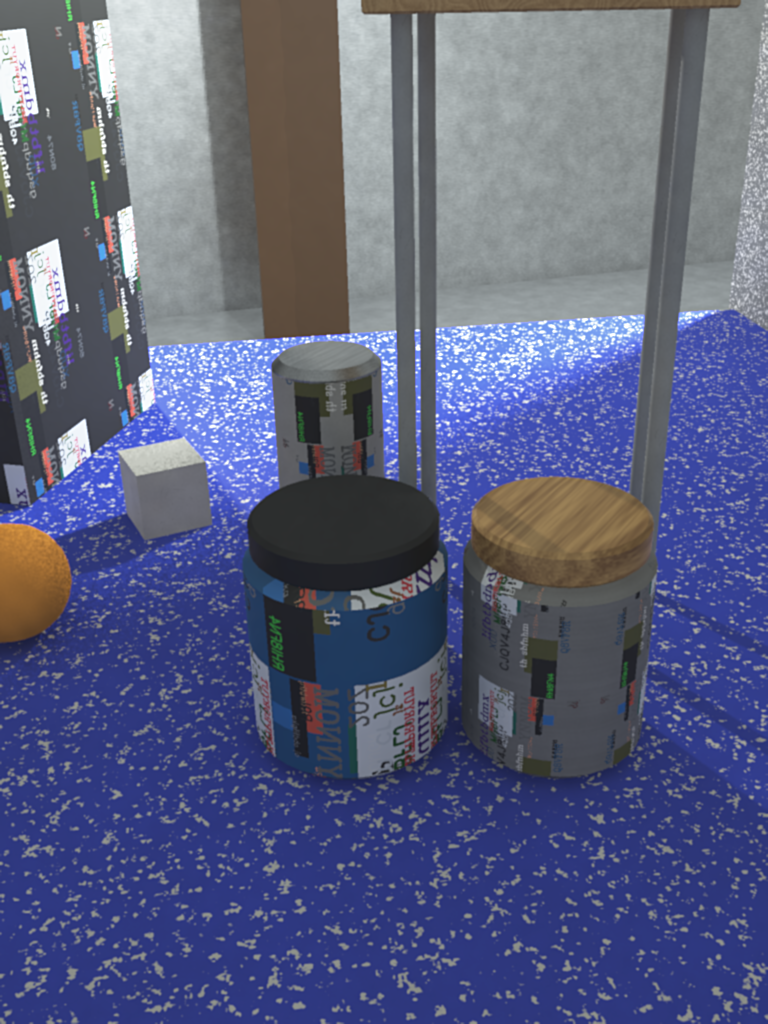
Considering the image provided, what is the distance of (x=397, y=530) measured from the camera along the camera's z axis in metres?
0.421

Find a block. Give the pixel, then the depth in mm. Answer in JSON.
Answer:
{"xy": [165, 488], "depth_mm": 638}

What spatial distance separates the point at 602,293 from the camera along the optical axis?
12.503 ft

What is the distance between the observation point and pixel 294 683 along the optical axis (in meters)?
0.429

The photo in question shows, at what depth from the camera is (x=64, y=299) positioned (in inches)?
27.82

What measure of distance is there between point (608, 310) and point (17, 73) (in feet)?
10.384

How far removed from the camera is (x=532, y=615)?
0.411 metres

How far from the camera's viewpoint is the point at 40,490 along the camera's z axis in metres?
0.699

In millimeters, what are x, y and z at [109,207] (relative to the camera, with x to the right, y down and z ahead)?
(-188, -209, 753)

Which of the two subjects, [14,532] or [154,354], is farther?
[154,354]

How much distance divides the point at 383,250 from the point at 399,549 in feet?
11.468

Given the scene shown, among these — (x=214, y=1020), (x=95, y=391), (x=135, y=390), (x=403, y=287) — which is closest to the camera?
(x=214, y=1020)

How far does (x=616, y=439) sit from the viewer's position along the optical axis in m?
0.765

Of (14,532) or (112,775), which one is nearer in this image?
(112,775)

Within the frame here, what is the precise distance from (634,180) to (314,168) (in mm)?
1367

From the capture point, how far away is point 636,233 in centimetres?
402.5

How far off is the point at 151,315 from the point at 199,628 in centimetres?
325.0

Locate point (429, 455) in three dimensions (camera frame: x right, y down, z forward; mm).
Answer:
(24, -29, 569)
